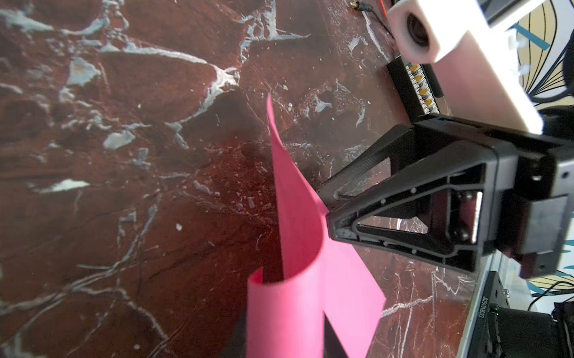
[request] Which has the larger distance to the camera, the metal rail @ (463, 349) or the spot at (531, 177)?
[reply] the metal rail @ (463, 349)
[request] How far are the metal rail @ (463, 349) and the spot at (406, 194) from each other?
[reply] 29.8 centimeters
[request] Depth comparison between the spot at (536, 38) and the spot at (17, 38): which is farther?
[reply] the spot at (536, 38)
